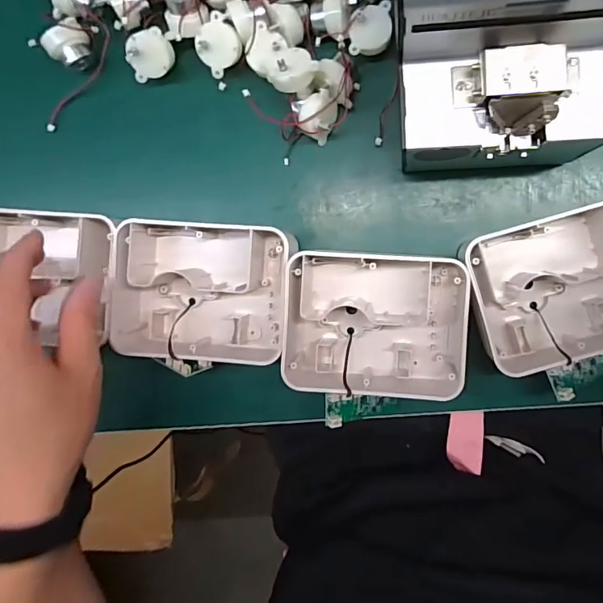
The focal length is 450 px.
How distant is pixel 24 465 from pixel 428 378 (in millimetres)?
249

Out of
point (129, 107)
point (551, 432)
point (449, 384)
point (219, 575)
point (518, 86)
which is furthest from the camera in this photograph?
point (219, 575)

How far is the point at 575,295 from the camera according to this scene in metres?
0.32

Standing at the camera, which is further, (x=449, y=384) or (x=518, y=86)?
(x=449, y=384)

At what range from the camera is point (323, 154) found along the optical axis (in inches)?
13.67

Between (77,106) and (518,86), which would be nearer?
(518,86)

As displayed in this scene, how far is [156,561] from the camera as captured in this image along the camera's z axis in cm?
118.1

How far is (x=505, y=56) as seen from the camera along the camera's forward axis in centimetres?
21.8

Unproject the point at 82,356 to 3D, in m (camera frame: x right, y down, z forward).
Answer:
(-0.129, 0.030, 0.303)

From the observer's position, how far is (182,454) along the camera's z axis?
104.2 cm

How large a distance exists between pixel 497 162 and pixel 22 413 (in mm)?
312

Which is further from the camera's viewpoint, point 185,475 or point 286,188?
point 185,475

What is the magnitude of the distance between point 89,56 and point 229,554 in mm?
1182

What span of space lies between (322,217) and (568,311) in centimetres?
20.2

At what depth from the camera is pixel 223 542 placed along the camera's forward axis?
1236 millimetres

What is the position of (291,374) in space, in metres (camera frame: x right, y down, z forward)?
(-0.004, 0.049, 0.334)

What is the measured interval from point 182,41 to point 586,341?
1.208 ft

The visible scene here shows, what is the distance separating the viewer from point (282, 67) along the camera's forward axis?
299 millimetres

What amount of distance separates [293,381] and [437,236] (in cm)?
15.2

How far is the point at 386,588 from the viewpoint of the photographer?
328 mm

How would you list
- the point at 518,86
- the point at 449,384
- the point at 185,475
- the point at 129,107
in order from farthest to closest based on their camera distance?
the point at 185,475, the point at 129,107, the point at 449,384, the point at 518,86

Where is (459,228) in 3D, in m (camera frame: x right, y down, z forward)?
(0.124, -0.057, 0.334)

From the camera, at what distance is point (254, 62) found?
0.32 metres
